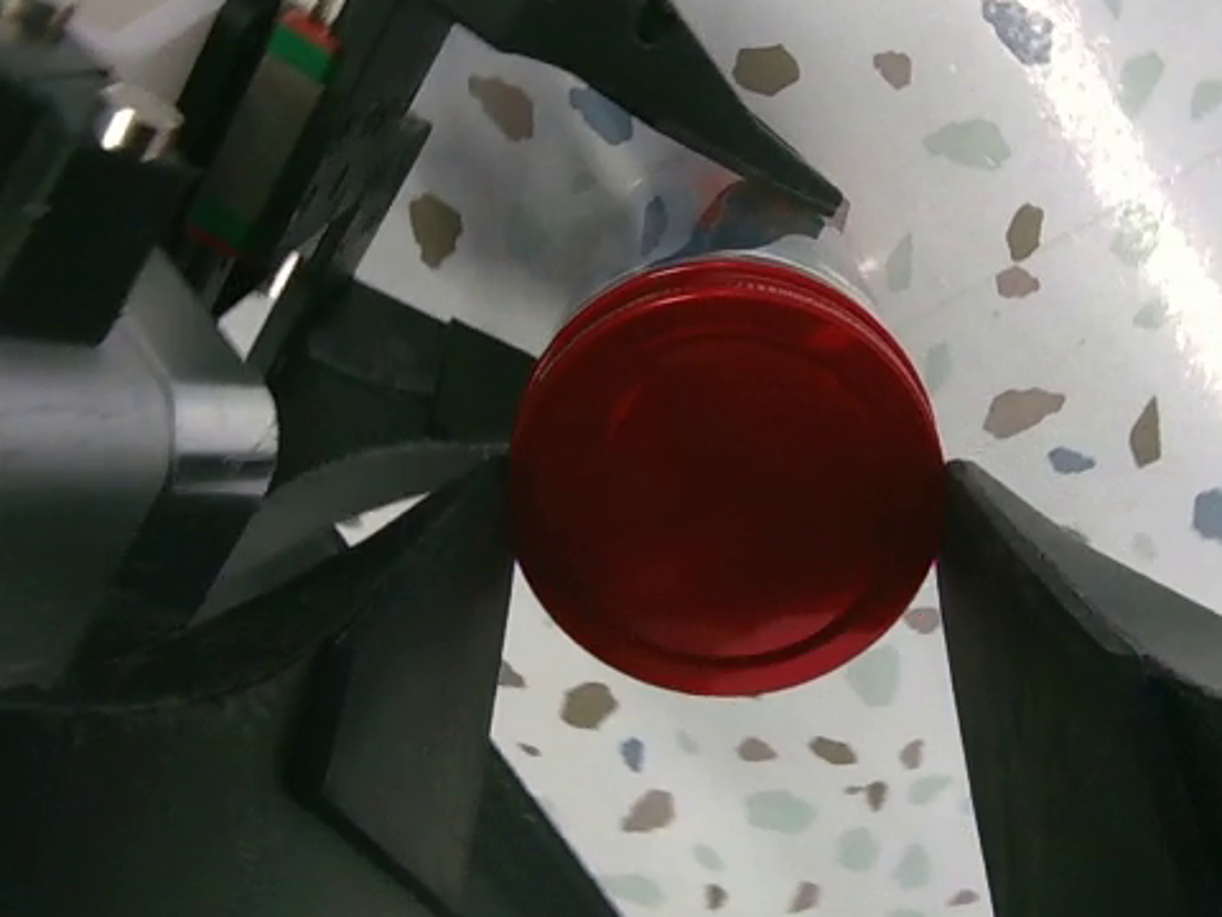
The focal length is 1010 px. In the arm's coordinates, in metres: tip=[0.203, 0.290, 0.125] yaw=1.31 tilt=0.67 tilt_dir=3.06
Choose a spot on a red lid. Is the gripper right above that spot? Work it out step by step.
Red lid: at (729, 449)
Spot straight below the gripper: (726, 485)
Error right in the picture ≈ 0.002 m
Error up in the picture ≈ 0.009 m
Picture right, in the arm's axes = (cos(yaw), sin(yaw)) = (cos(1.31), sin(1.31)) = (0.258, 0.966)
Picture up, in the arm's axes = (-sin(yaw), cos(yaw)) = (-0.966, 0.258)
Move = error right × picture right + error up × picture up = 0.002 × (0.258, 0.966) + 0.009 × (-0.966, 0.258) = (-0.008, 0.004) m
Goal = tip + move = (0.203, 0.290) + (-0.008, 0.004) = (0.195, 0.294) m
Length of the move = √((-0.008)² + 0.004²) = 0.009 m
Lined up (within 0.02 m)? 0.009 < 0.02, so yes
